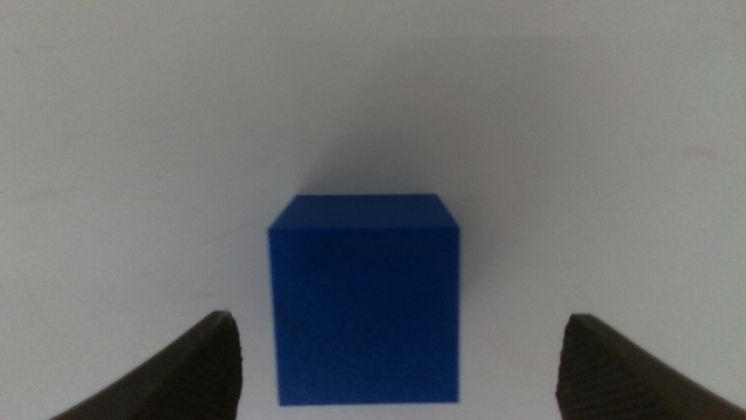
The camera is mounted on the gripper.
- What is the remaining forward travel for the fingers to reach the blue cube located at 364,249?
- The blue cube located at 364,249: 1.0 inches.
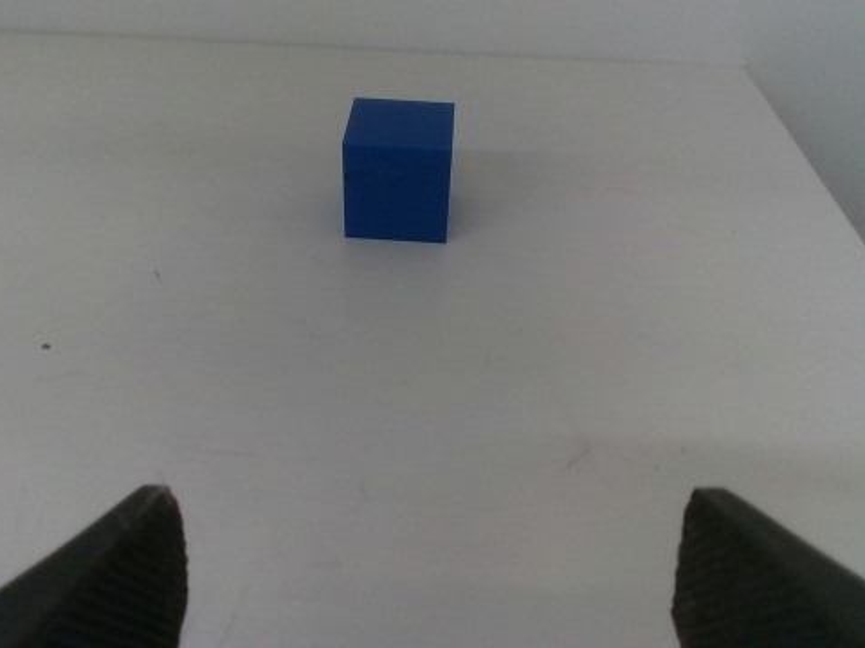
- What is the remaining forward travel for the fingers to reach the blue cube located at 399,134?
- The blue cube located at 399,134: 11.7 inches.
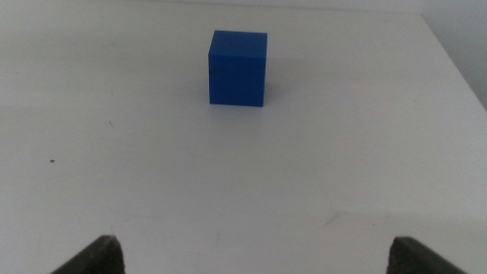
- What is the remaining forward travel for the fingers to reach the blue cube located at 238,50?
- The blue cube located at 238,50: 11.6 inches.
